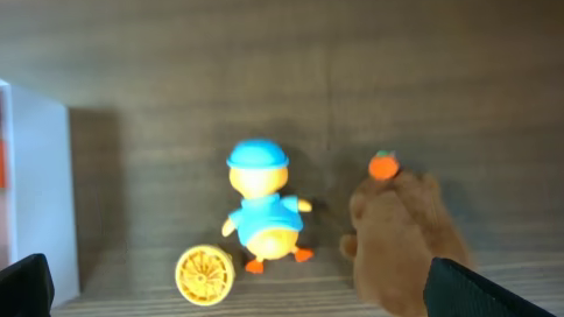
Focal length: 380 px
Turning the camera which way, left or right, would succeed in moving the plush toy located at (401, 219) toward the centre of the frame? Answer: Right
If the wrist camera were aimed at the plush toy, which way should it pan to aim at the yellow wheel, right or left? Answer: Left
